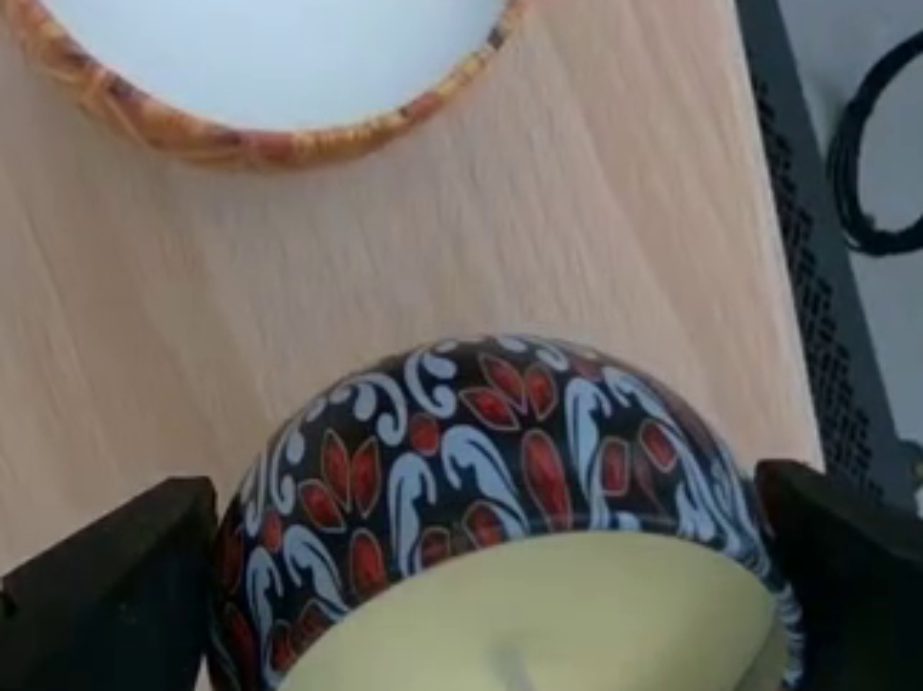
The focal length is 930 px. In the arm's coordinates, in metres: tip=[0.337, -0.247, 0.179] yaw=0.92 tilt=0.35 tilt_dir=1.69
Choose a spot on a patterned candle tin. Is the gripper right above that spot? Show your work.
Patterned candle tin: pixel (497, 612)
Where the gripper would land: (483, 501)
Gap right in the image ≈ -0.005 m
Gap up in the image ≈ -0.005 m
Image right, in the arm's axes = (cos(yaw), sin(yaw)) = (cos(0.92), sin(0.92)) = (0.606, 0.796)
Image up, in the arm's axes = (-sin(yaw), cos(yaw)) = (-0.796, 0.606)
Move = gap right × image right + gap up × image up = -0.005 × (0.606, 0.796) + (-0.005) × (-0.796, 0.606) = (0.001, -0.007) m
New position = tip + move = (0.337, -0.247) + (0.001, -0.007) = (0.338, -0.254) m
Distance to move = √(0.001² + (-0.007)²) = 0.007 m
Lined up (within 0.02 m)? 0.007 < 0.02, so yes
